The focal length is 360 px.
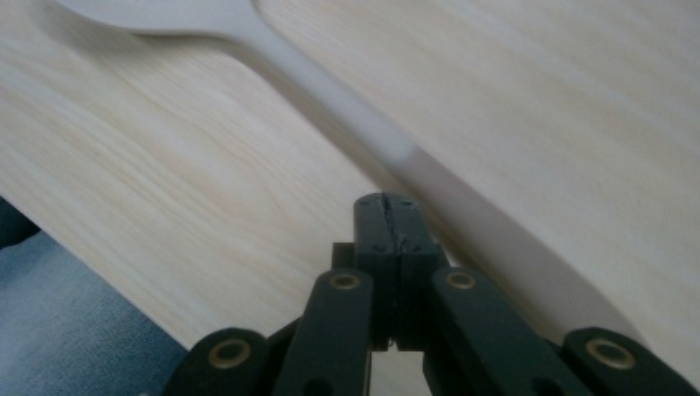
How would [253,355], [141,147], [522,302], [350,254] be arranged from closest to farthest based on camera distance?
[253,355]
[350,254]
[522,302]
[141,147]

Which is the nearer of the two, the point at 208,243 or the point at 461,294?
the point at 461,294

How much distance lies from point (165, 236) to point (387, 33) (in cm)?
14.2

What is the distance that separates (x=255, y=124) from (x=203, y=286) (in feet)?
0.25

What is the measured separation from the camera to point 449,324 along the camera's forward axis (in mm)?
62

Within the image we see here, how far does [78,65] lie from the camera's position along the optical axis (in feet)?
0.59

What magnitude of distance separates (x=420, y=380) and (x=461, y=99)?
0.13 m

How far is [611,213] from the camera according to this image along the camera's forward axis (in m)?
0.16

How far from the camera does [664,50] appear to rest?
17.2 cm

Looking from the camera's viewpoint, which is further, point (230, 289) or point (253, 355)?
point (230, 289)

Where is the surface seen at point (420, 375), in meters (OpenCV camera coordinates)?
(0.029, 0.073, 0.146)

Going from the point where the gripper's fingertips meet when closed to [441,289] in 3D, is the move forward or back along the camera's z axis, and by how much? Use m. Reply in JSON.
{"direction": "back", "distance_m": 0.043}

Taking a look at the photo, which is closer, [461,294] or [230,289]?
[461,294]

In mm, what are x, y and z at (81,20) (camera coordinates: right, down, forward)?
(-138, -92, 184)

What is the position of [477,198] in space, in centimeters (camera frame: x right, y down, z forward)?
(5.7, 0.1, 16.1)

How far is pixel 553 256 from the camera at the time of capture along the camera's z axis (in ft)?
0.51

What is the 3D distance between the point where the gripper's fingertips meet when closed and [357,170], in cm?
5.6

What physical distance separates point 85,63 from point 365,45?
0.463ft

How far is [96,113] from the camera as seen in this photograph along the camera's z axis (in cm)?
17.4

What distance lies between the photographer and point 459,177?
0.16m

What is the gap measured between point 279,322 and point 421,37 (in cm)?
15.0

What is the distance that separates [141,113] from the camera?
173mm

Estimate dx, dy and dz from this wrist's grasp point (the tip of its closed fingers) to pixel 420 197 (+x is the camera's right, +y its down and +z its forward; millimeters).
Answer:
(23, -7, 49)

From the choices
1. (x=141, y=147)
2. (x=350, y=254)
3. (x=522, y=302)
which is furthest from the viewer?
(x=141, y=147)

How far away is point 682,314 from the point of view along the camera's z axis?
0.15 m

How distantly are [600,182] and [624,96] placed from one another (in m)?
0.04

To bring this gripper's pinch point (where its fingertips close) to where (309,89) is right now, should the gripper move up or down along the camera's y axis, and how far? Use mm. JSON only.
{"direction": "up", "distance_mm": 58}
